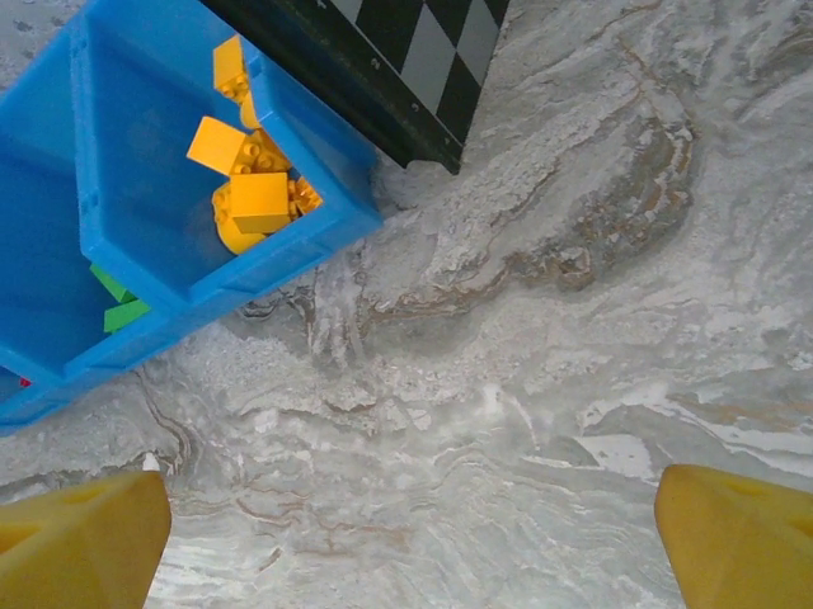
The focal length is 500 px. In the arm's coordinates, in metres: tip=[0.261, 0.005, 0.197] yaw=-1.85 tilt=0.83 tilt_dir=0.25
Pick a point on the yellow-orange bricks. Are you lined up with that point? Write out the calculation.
Yellow-orange bricks: at (254, 190)
Spot straight below the gripper: (591, 451)
Error right in the picture ≈ -0.195 m
Error up in the picture ≈ 0.175 m
Picture right, in the arm's axes = (cos(yaw), sin(yaw)) = (cos(-1.85), sin(-1.85)) = (-0.276, -0.961)
Picture up, in the arm's axes = (-sin(yaw), cos(yaw)) = (0.961, -0.276)
Move = error right * picture right + error up * picture up = -0.195 * (-0.276, -0.961) + 0.175 * (0.961, -0.276) = (0.222, 0.139) m
Goal = tip + move = (0.261, 0.005) + (0.222, 0.139) = (0.483, 0.144) m
Distance to move = sqrt(0.222^2 + 0.139^2) = 0.262 m
Lined up (within 0.02 m)? 0.262 >= 0.02, so no
